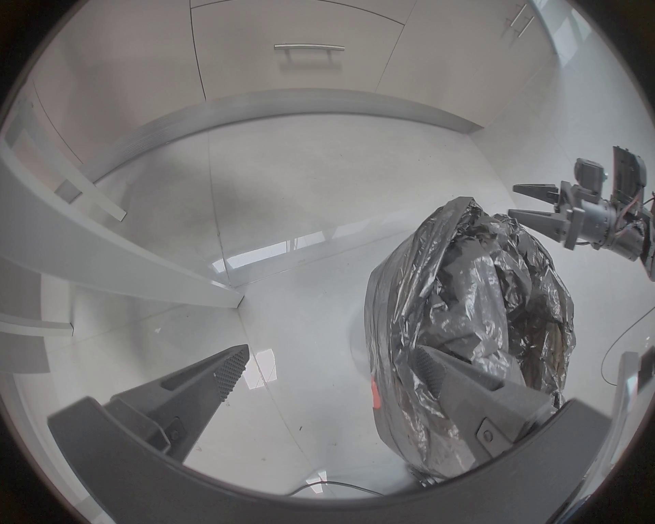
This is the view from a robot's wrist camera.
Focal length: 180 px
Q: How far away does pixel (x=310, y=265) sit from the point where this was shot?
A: approximately 324mm
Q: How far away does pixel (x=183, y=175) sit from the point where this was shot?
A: approximately 319mm
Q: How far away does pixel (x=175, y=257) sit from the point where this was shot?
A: approximately 273mm
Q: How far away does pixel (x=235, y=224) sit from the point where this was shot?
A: approximately 316mm
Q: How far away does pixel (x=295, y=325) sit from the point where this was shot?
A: approximately 289mm
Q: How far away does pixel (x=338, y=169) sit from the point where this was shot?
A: approximately 405mm
